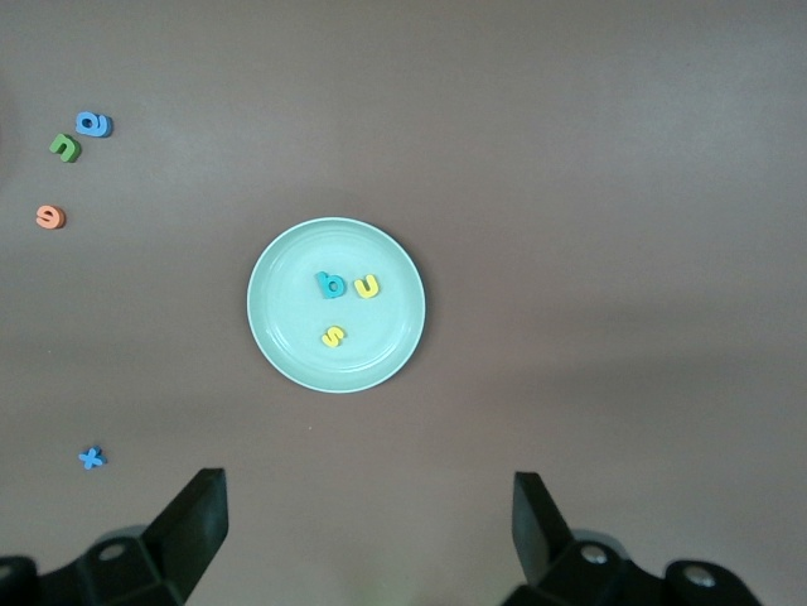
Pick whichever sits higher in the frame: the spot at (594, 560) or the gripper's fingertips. In the frame, the gripper's fingertips appear higher than the spot at (594, 560).
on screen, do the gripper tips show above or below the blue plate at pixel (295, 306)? The gripper tips appear below the blue plate at pixel (295, 306) in the photo.
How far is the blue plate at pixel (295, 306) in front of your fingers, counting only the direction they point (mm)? Roughly 402 millimetres.
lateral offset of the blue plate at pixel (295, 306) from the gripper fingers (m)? About 0.113 metres left.
